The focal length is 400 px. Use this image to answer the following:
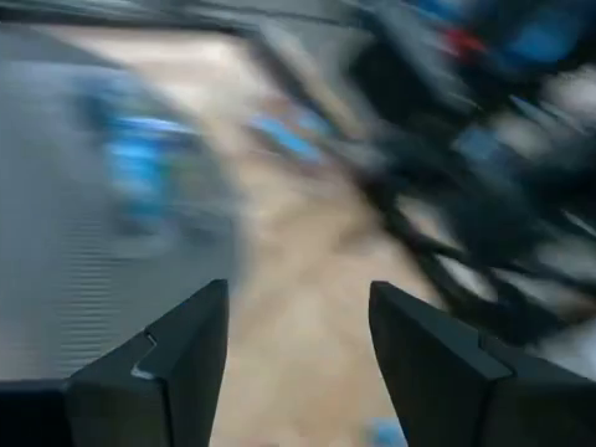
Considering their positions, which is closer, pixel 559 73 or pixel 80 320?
pixel 80 320

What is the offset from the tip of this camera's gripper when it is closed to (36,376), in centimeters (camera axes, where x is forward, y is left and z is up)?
(14.5, 17.7, -8.4)

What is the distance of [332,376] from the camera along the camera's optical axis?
448mm

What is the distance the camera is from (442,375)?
0.238 ft

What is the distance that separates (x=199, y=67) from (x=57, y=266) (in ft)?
1.278

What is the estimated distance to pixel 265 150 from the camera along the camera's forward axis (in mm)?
590

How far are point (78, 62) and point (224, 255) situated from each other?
26.8 cm

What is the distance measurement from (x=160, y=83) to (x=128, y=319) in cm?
32.0

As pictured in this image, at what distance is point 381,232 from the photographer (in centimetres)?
70.4

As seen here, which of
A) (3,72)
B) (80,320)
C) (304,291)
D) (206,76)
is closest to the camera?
(80,320)

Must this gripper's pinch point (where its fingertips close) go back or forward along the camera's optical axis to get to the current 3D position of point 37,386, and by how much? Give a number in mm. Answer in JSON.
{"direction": "back", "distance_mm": 76}

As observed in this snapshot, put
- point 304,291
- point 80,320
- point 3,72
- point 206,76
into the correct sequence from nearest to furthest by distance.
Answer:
point 80,320, point 3,72, point 304,291, point 206,76

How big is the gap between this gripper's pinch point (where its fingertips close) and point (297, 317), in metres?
0.359

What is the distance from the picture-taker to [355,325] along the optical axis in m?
0.524

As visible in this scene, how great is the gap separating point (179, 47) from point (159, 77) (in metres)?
0.094

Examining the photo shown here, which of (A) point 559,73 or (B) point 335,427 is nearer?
(B) point 335,427

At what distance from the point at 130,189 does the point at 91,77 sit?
14.9cm

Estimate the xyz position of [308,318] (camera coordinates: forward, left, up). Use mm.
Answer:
(470, -11, -111)

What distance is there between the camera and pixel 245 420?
0.347 metres

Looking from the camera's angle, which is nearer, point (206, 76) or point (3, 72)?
point (3, 72)

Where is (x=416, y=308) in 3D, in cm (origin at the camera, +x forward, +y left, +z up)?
(8.9, -2.5, -1.8)

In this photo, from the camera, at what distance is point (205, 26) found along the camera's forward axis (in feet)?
2.151

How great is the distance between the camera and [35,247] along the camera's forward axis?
296 mm

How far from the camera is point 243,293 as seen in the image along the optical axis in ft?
1.380

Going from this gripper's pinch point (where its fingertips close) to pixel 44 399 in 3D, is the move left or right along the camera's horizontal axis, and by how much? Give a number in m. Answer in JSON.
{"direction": "left", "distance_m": 0.023}

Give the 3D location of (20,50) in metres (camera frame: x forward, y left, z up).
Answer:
(0.379, 0.280, 0.175)

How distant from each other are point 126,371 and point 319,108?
0.739 m
